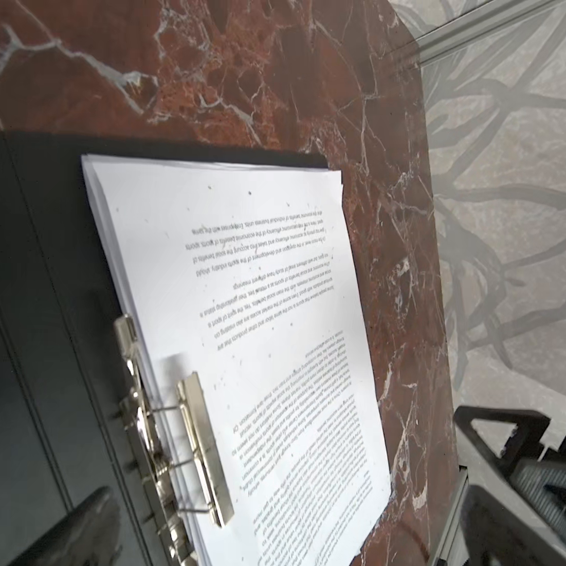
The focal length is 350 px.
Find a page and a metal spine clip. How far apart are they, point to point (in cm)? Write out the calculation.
Page: at (234, 249), depth ≈ 20.9 cm
Metal spine clip: at (138, 412), depth ≈ 15.4 cm
Offset in the image plane ≈ 8.3 cm
Depth offset = 20.9 - 15.4 = 5.5 cm
Total distance = sqrt(offset in the image plane^2 + depth offset^2) = sqrt(8.3^2 + 5.5^2) = 10.0 cm
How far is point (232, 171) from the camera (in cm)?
21.0
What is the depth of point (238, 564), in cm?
19.1
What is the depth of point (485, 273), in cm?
61.1
